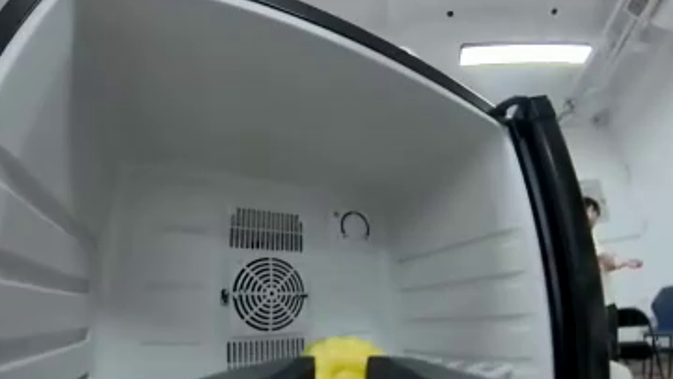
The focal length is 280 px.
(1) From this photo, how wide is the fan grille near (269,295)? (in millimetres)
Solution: about 83 millimetres
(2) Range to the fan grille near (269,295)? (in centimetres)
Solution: about 30.4 centimetres
